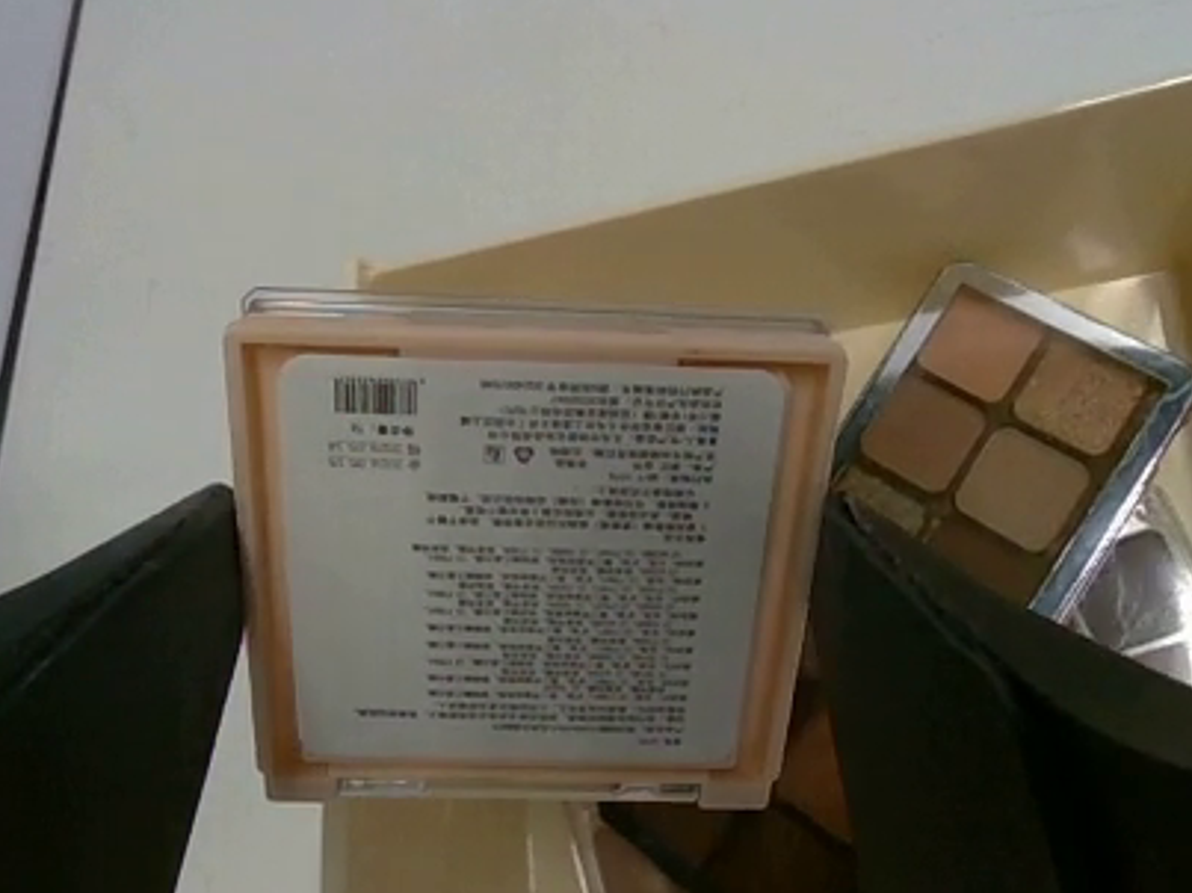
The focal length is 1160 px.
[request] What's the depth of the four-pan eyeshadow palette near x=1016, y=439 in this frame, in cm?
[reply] Around 21.4 cm.
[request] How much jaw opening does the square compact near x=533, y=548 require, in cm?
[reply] Around 6.7 cm.
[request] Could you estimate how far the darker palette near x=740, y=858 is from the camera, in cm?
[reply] Around 21.1 cm.
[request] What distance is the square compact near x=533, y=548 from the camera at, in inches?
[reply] Around 5.3 in.
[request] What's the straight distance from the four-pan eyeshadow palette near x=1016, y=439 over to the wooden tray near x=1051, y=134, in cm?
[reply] Around 5.6 cm.
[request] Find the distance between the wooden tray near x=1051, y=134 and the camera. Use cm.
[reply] Around 19.4 cm.
